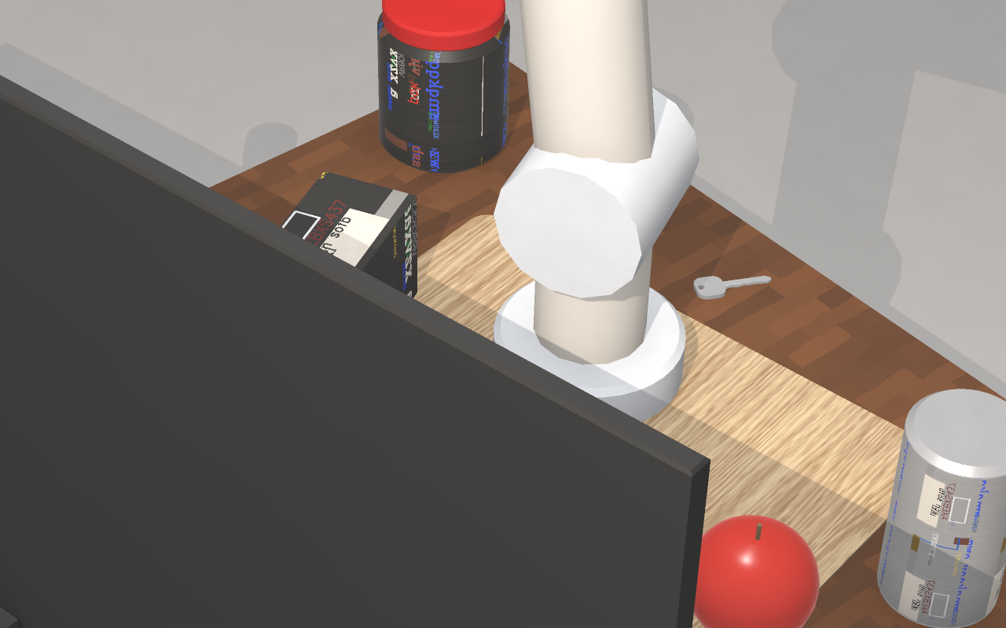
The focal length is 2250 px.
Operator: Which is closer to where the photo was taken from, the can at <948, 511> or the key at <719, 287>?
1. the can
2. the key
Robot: 1
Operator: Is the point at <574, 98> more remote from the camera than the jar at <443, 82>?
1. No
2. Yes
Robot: 1
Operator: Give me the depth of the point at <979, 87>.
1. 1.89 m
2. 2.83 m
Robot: 2
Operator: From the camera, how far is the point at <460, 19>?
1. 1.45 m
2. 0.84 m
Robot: 1
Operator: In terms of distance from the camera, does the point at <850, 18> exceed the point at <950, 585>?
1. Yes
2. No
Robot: 1
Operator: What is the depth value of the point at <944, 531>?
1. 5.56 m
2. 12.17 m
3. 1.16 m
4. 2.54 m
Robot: 3
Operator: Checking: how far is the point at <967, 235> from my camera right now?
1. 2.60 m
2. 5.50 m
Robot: 1
